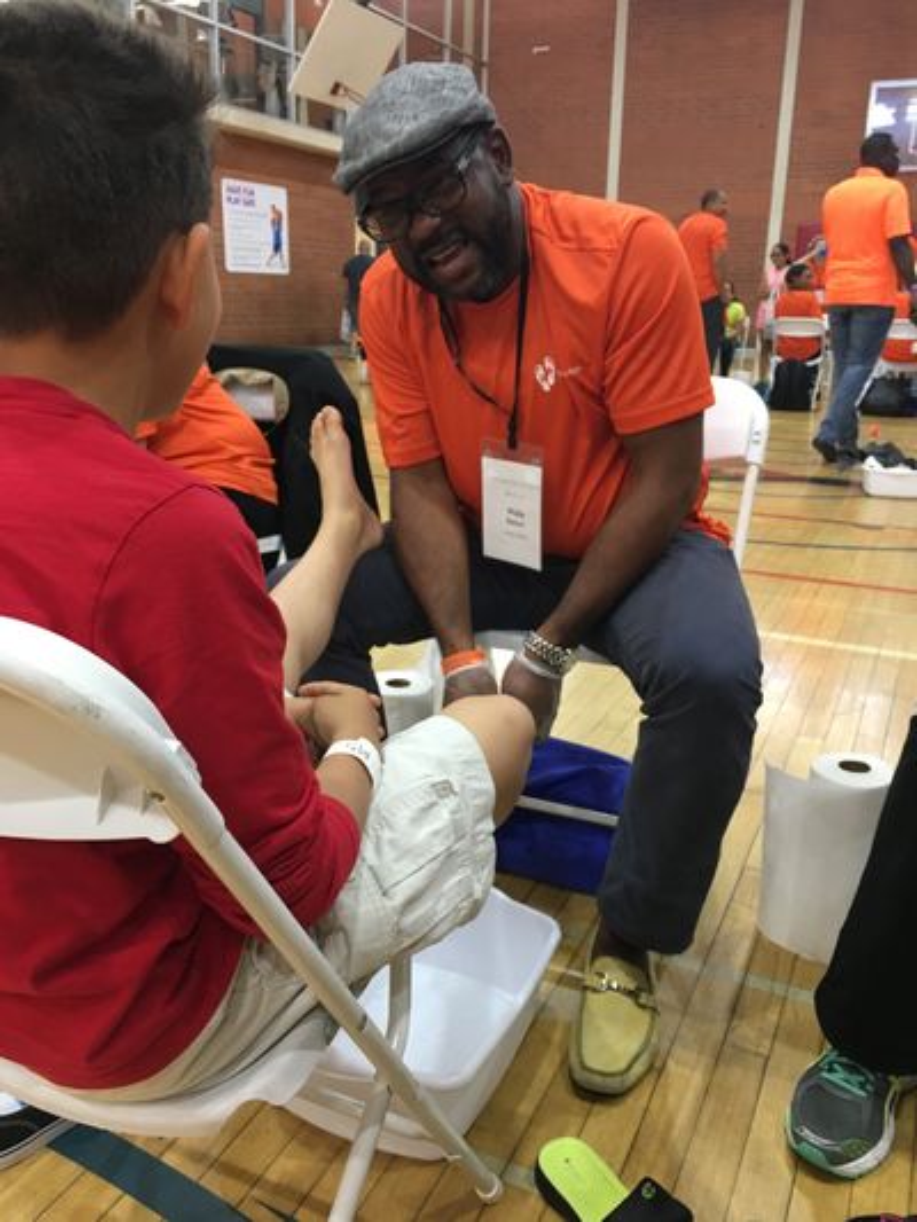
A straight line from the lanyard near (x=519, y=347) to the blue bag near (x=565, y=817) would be 2.5 feet long.
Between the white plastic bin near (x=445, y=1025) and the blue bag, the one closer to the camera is the white plastic bin.
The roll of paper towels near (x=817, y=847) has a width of 0.5 feet.
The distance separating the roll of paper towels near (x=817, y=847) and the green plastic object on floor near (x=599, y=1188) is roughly 2.0 feet.
